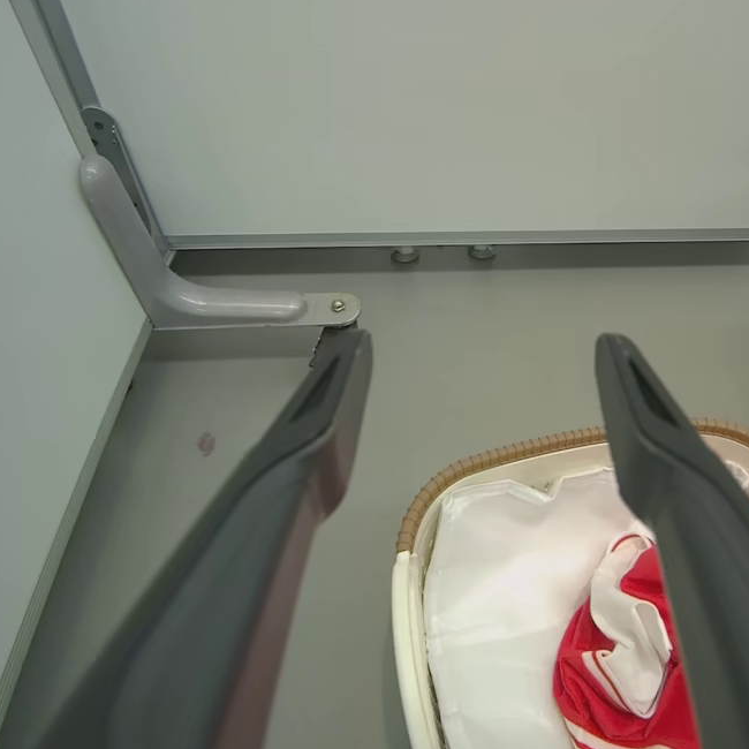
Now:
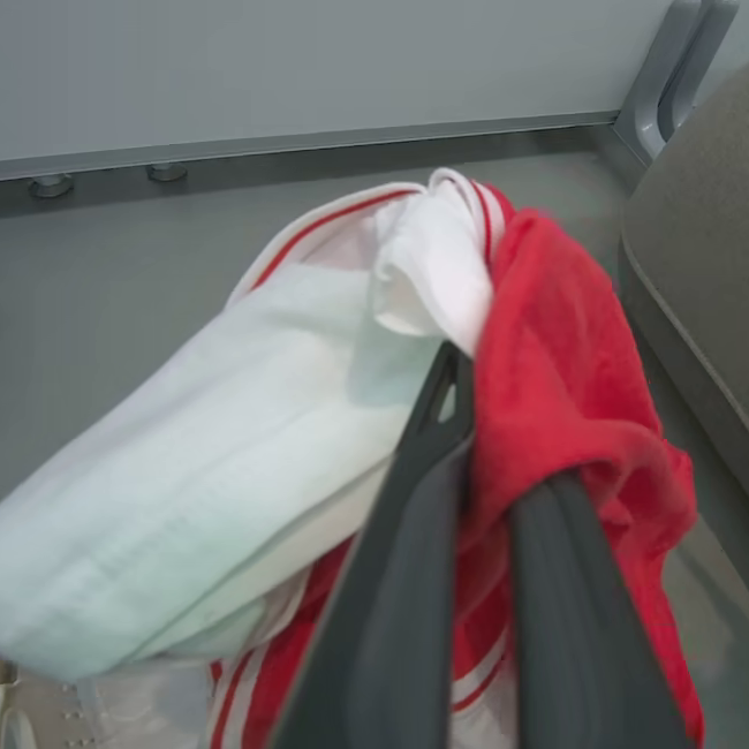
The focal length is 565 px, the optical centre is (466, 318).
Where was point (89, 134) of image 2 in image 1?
[446, 219]
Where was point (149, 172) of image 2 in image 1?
[470, 250]
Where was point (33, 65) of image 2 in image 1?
[428, 171]
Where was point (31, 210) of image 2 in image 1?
[388, 270]
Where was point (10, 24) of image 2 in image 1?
[423, 144]
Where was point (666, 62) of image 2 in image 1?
out of view
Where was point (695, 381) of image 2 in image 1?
out of view
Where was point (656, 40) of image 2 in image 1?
out of view
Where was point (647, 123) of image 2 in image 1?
out of view
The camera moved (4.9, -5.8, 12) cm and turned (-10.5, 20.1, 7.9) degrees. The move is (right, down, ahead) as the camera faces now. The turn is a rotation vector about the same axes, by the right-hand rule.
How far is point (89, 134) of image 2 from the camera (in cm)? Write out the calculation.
Match in image 1: (446, 219)
Lens distortion: too large to triangulate
Depth by eye: about 47.3 cm
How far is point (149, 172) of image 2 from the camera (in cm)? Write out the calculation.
Match in image 1: (470, 250)
Lens distortion: small
Corrected for the turn = (470, 250) rotated by (10.5, -20.1, -7.9) degrees = (241, 147)
Parallax in x = 241 - 149 = 92 px
Pixels from centre = 241 - 466 = -225 px
Depth = (focal length * move right - pixels from centre * move ahead) / parallax = (565 * 4.9 - (-225) * 12) / 92 = (2768.5 - (-2700)) / 92 = 5468.5 / 92 = 59.4 cm
